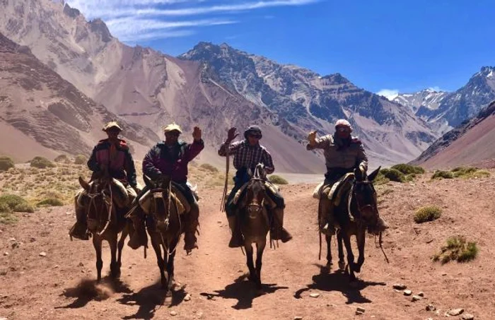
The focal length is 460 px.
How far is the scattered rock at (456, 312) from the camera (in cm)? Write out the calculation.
Opposite edges: (447, 313), (463, 310)
Actual size ~ 30.5 cm
Apparent size = sqrt((463 - 447)**2 + (313 - 310)**2) = 16 px
Depth = focal length * actual size / apparent size = 460 * 30.5 / 16 = 876.9 cm
